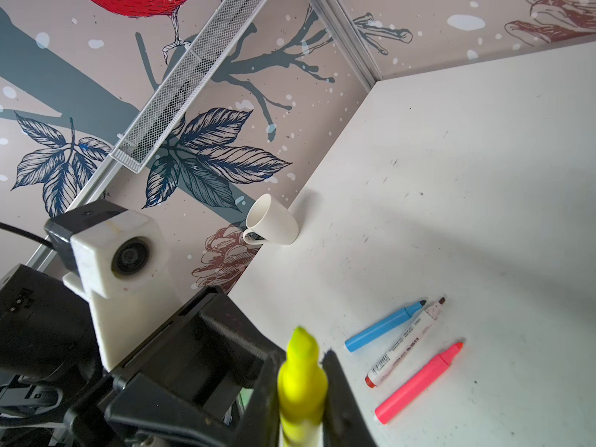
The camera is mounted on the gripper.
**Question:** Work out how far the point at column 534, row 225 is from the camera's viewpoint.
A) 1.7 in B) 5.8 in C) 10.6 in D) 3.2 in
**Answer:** C

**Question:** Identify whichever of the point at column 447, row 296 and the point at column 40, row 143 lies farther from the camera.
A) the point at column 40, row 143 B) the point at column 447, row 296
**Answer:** A

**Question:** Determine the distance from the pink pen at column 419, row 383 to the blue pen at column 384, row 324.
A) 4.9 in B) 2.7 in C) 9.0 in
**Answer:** B

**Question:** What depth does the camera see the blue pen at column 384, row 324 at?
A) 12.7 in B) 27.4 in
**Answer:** A

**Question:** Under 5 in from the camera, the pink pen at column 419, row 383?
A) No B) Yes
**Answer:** A

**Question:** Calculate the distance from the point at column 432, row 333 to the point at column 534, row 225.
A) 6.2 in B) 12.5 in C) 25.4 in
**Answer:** A

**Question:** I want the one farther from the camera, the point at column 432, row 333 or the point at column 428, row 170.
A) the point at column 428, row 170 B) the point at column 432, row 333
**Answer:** A

